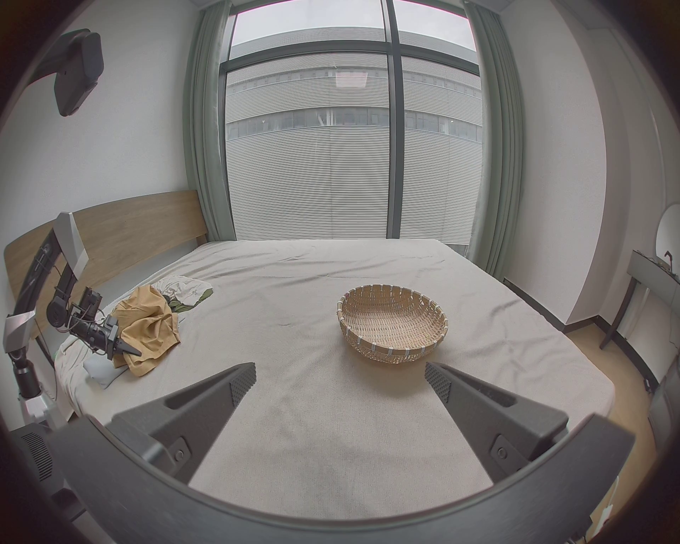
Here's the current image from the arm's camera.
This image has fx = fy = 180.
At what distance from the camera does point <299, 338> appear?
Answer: Approx. 0.456 metres.
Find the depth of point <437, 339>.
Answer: Approx. 0.323 metres.
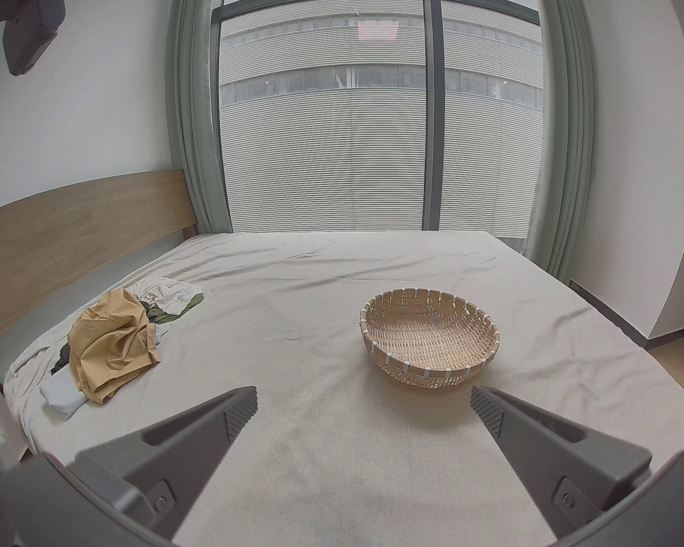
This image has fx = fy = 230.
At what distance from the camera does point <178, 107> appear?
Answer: Approx. 1.142 metres.
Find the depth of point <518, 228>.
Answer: Approx. 1.275 metres.
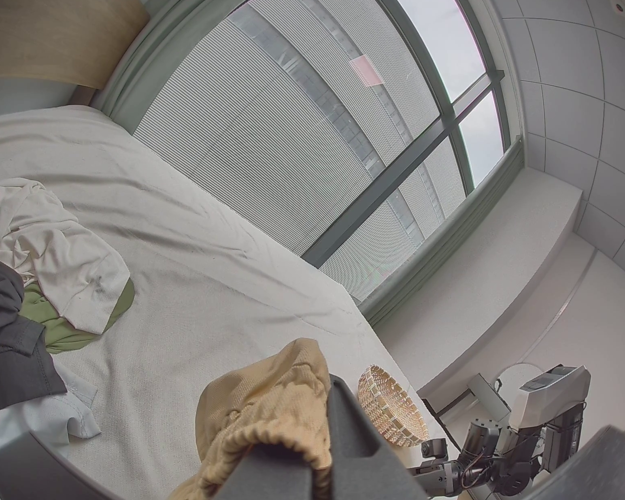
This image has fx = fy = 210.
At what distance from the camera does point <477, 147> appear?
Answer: Approx. 1.563 metres.
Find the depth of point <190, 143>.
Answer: Approx. 0.934 metres.
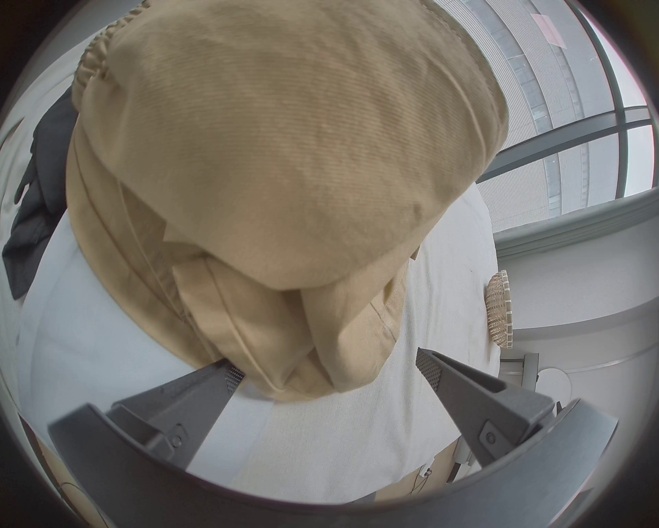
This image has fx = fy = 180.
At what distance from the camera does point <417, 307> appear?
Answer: Approx. 0.217 metres.
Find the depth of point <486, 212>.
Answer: Approx. 1.024 metres.
